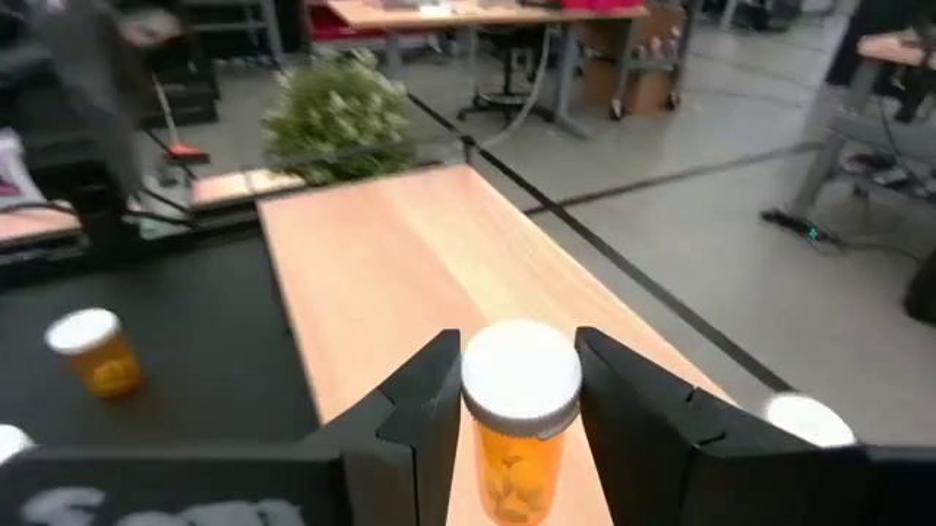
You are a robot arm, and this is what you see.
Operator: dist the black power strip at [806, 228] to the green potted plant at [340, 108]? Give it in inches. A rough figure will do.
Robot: Roughly 94in.
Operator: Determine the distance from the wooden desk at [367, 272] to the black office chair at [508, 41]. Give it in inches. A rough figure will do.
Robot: Roughly 120in.
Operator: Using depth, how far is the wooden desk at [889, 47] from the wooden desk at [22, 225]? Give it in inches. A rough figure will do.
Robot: Roughly 106in.
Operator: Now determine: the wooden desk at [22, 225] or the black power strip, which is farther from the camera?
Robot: The black power strip.
